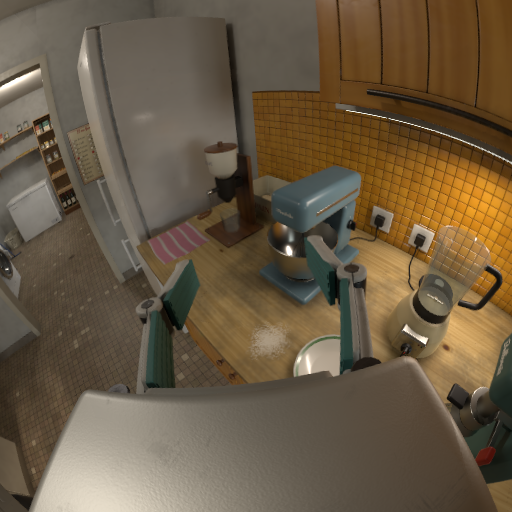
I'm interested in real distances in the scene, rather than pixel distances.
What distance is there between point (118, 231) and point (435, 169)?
7.179 feet

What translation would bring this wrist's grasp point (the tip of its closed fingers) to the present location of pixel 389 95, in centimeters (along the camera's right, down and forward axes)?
(22.2, -27.3, 11.2)

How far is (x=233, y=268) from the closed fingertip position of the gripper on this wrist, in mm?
625

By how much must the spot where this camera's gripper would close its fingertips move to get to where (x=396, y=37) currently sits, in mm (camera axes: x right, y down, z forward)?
(240, -378, 55)

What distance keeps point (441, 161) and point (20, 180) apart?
5.66 metres

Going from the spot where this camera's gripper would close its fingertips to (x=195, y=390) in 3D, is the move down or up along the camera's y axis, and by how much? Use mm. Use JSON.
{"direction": "down", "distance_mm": 26}

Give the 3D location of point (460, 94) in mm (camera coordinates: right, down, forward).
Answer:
(320, -253, 211)

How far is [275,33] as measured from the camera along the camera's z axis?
671 millimetres

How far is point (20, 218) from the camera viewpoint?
8.883 ft

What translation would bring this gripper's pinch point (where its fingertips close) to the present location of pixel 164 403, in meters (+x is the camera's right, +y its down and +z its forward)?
(-0.018, 0.025, -0.125)

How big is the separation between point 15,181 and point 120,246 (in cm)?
369.4

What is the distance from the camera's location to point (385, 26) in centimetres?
22.6

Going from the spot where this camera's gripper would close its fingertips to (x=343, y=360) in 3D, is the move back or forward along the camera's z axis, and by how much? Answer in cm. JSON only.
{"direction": "back", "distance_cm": 10.1}

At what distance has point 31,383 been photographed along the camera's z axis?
45.76 inches

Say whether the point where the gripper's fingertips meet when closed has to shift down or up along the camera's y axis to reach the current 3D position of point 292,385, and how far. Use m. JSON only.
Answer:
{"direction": "down", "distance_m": 0.019}

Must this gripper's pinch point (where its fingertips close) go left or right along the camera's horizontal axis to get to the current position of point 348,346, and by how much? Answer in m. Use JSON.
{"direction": "right", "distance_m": 0.037}

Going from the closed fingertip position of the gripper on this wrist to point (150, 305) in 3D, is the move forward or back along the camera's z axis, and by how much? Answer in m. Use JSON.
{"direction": "back", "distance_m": 0.047}

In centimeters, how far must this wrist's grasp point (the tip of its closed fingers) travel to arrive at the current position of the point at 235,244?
72.7

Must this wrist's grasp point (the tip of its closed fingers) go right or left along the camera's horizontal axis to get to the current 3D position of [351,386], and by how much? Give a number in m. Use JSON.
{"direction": "right", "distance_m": 0.025}

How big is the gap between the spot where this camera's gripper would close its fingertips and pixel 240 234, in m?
0.76
